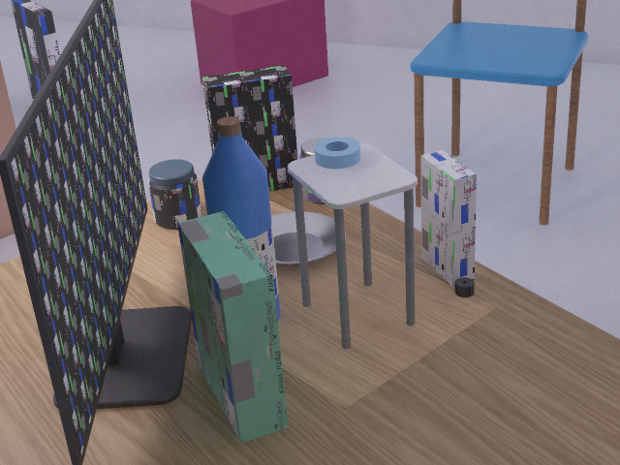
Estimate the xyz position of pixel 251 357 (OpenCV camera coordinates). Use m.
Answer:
(-0.069, 0.147, 1.131)

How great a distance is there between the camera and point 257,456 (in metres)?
1.162

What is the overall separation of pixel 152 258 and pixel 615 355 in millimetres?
740

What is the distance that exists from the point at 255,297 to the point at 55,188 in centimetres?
25.1

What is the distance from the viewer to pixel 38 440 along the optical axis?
1.213 metres

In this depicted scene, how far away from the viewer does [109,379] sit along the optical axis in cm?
129.7

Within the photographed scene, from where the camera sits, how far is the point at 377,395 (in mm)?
1247

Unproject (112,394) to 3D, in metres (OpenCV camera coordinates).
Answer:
(-0.259, 0.213, 1.267)

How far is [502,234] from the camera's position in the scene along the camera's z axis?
2.798 metres

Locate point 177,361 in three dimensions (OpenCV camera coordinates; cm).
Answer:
(-18.1, 17.7, 132.1)

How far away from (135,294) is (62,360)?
1.611ft

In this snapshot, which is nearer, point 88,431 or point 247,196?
point 88,431

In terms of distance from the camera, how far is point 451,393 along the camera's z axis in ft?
4.071

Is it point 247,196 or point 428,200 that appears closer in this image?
point 247,196

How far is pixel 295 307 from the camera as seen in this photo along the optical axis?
1.434m

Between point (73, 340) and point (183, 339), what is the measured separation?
0.322 meters

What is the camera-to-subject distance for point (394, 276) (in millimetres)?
1491

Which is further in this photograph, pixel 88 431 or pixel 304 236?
pixel 304 236

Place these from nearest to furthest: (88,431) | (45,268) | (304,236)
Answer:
(45,268)
(88,431)
(304,236)

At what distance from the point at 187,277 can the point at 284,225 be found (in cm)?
41.2

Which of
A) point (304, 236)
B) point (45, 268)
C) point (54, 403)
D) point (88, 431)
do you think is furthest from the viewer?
point (304, 236)

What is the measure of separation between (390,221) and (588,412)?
21.68 inches

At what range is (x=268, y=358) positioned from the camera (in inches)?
44.97
